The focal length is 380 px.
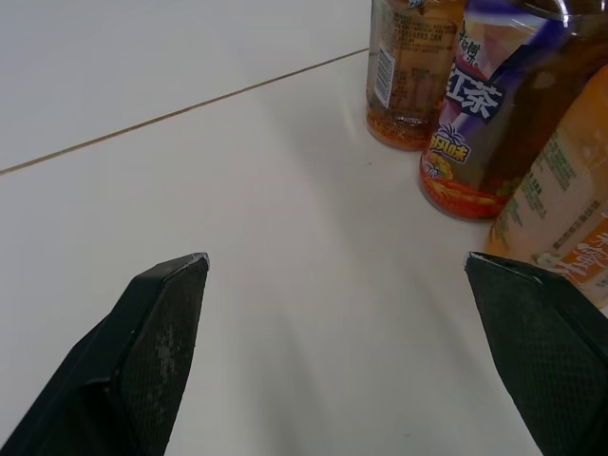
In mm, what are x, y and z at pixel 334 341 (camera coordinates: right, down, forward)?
(14, 55, 183)

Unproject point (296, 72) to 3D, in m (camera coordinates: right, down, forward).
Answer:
(-0.007, -0.127, 0.302)

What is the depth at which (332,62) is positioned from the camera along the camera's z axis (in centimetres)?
30.7

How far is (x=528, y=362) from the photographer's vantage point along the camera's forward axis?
0.244 ft

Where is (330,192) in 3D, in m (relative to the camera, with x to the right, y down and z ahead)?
(0.015, -0.023, 0.235)

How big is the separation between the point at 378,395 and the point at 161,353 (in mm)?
126

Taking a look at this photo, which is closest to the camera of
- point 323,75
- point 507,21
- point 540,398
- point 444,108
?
point 540,398

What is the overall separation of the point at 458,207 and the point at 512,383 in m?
0.14

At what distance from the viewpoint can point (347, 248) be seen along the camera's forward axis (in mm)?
212

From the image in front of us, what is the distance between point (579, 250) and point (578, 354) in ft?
0.31

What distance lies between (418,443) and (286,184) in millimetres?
158

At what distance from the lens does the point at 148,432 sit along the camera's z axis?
0.06 metres

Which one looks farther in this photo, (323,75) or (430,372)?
(323,75)

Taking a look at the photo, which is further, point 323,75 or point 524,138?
point 323,75

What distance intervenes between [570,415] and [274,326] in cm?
14.1

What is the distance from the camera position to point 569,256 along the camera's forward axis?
14.1 cm

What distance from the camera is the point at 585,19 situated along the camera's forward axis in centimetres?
11.8

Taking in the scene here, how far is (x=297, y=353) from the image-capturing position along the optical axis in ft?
0.59

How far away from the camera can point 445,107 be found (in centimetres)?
17.6

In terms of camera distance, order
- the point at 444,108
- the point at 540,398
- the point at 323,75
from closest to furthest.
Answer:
the point at 540,398 → the point at 444,108 → the point at 323,75

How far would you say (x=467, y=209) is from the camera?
0.675ft
